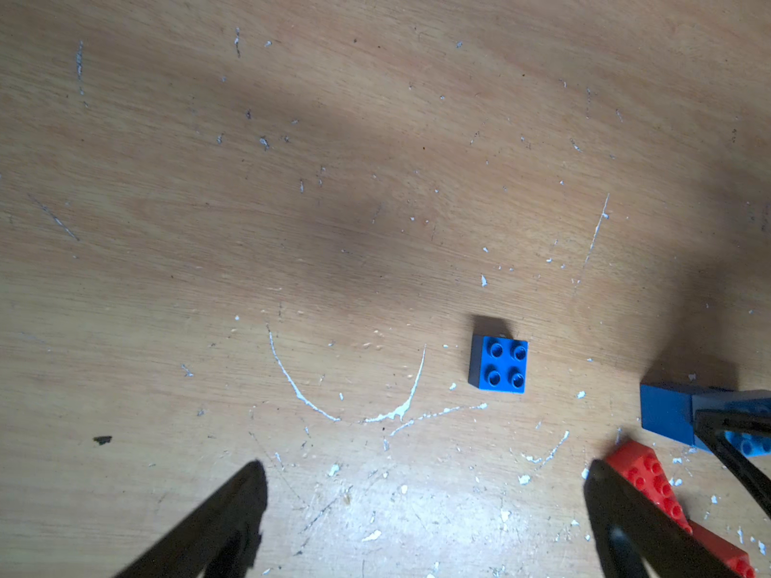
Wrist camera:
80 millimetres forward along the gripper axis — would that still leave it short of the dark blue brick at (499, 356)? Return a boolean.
True

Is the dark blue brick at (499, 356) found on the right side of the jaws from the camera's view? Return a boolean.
True

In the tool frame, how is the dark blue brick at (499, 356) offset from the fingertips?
Right 52 millimetres, down 41 millimetres, forward 107 millimetres

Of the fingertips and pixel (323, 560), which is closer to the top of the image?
The fingertips

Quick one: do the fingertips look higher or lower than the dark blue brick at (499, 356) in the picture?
Lower

